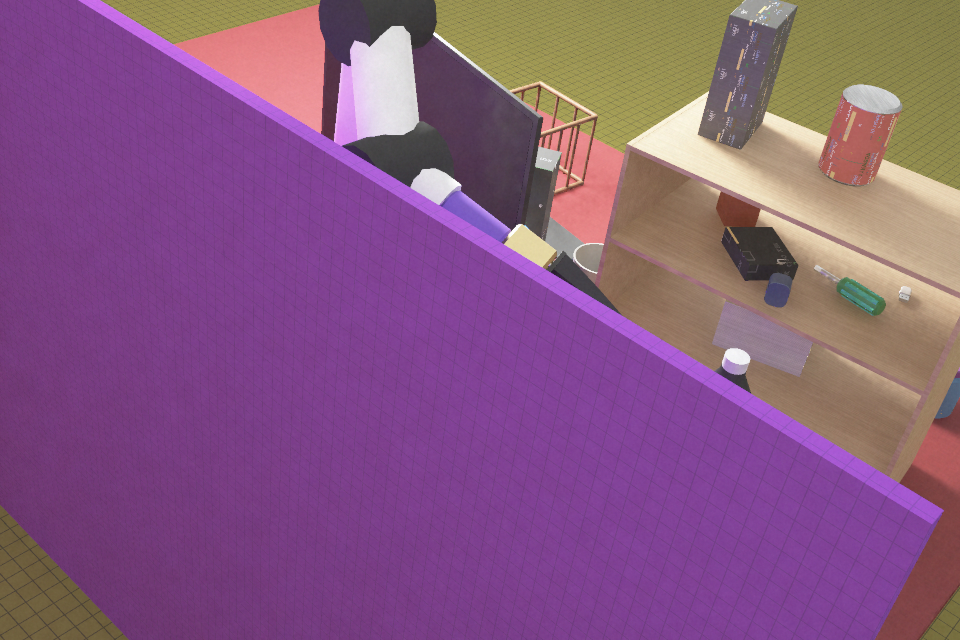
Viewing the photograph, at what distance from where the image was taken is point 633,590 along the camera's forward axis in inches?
40.84

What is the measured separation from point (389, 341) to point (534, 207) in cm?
80.1

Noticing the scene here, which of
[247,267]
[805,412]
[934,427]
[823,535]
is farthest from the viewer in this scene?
[934,427]

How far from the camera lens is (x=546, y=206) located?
1.89m

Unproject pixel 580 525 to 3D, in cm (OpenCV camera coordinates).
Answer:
(9.3, 18.9, 105.2)

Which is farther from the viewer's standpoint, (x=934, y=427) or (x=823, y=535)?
(x=934, y=427)

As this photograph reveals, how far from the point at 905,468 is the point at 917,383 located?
301 millimetres

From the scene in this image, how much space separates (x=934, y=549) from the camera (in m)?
1.58

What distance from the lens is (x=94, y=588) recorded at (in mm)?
2051

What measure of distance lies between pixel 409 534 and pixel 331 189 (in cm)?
39.8

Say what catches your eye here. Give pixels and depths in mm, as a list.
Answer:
- can (859, 135): 1416 mm
- box (746, 70): 1445 mm

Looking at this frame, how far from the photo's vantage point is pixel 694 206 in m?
1.66

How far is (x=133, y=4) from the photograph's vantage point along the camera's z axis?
13.571 feet

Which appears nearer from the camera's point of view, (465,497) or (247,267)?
(465,497)

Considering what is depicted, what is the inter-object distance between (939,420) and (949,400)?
0.143ft

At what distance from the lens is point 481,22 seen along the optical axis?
173.09 inches

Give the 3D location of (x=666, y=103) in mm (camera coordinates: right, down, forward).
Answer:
(659, -765, 4033)

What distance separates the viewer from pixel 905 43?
187.78 inches
